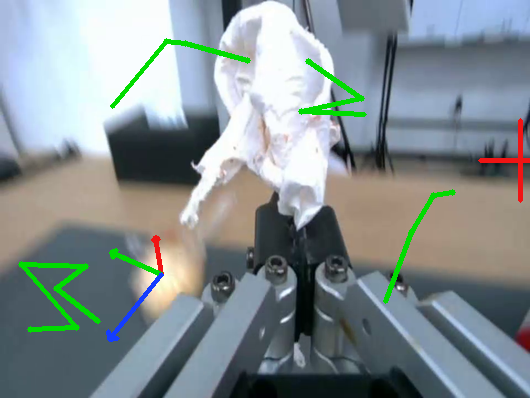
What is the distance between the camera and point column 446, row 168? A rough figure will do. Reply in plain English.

Close to 2.51 m.

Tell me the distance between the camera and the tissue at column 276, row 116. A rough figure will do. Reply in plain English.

I'd estimate 0.11 m.

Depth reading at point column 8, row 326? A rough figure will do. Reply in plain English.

Close to 0.33 m.

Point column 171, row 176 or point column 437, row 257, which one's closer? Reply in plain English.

The closer one is point column 437, row 257.

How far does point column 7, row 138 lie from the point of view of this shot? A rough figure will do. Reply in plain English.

0.75 m or so.

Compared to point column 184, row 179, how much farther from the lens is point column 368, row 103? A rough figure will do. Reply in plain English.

Around 2.09 m, I think.

